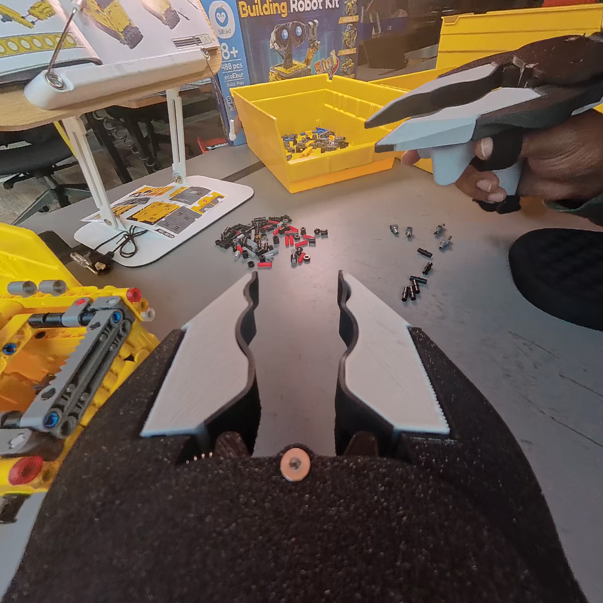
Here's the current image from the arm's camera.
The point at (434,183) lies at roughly 398 millimeters from the camera.
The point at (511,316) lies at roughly 222 millimeters from the camera.
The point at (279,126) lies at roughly 568 millimeters from the camera.
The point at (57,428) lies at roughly 96 millimeters from the camera.
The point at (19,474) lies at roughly 81 millimeters from the camera.
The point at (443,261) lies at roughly 277 millimeters from the camera.
